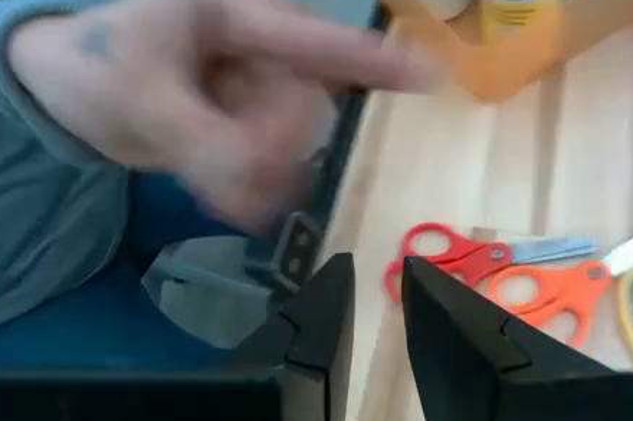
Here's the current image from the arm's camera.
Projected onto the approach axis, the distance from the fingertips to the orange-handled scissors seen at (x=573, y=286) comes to 13.2 cm.
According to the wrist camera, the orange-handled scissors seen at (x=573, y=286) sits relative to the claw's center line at 8.5 cm down.
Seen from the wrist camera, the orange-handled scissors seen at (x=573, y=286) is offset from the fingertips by 12.4 cm right.
